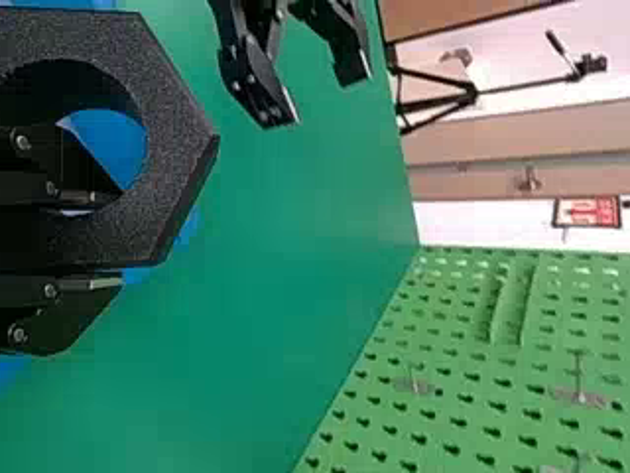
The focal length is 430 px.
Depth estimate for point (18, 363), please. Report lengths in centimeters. 26.0 cm, roughly.
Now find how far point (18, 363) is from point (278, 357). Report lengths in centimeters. It comes to 42.5 cm.
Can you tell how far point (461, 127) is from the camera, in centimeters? 208.4 cm or so.
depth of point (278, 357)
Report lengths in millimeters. I'd say 650 mm.
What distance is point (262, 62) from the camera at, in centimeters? About 24.0 cm.
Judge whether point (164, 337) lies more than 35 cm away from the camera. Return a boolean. true
